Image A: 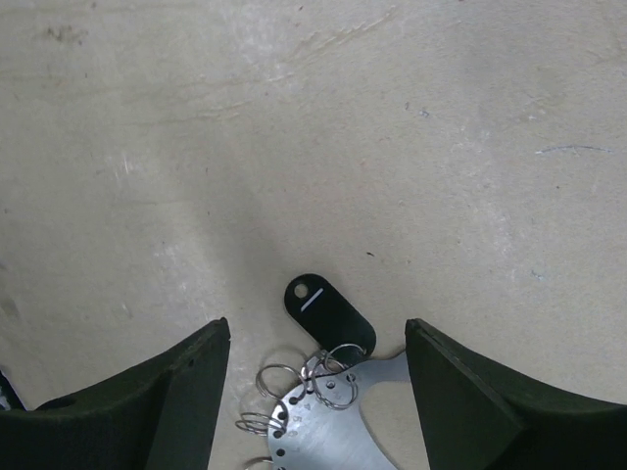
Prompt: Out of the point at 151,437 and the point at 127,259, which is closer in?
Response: The point at 151,437

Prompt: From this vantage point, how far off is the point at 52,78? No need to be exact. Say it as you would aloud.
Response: Seventeen centimetres

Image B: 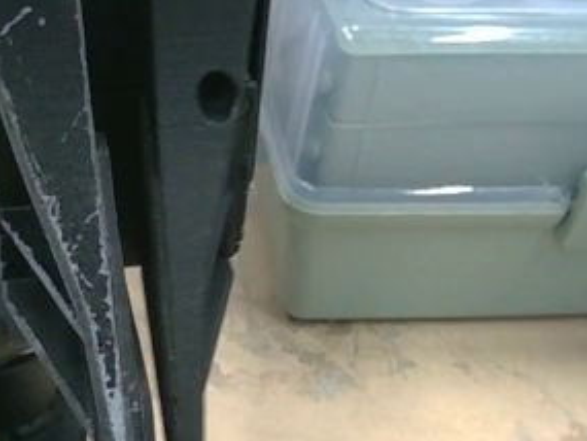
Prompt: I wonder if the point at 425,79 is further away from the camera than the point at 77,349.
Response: Yes

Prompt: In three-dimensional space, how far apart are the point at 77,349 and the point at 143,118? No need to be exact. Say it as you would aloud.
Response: Five centimetres

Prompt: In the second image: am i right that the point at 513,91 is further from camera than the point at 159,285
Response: Yes

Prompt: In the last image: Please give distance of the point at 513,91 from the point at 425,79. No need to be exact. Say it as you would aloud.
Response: Five centimetres

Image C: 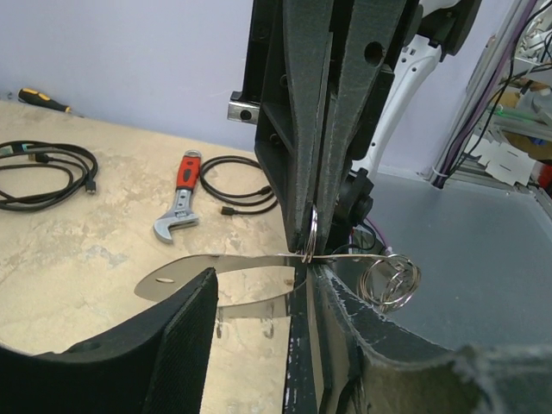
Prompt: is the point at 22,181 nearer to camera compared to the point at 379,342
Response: No

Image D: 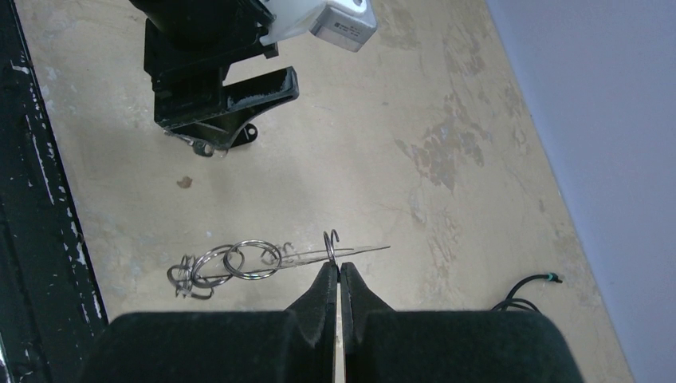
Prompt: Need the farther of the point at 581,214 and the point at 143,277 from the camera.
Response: The point at 581,214

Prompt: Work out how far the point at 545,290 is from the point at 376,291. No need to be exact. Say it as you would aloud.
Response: Thirty-three centimetres

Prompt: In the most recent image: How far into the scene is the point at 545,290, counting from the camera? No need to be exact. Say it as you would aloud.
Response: Fifty-six centimetres

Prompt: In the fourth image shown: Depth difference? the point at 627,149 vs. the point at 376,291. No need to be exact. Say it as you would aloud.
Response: Sixteen centimetres

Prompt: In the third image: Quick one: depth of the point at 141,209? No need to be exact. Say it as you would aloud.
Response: Sixty centimetres

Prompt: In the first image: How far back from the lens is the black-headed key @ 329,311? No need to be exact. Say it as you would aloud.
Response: Nineteen centimetres

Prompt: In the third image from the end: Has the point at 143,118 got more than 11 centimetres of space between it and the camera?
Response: Yes

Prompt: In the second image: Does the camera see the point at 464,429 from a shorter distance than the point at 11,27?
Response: No

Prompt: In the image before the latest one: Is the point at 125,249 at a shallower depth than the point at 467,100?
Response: Yes

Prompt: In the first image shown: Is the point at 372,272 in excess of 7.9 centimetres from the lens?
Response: Yes

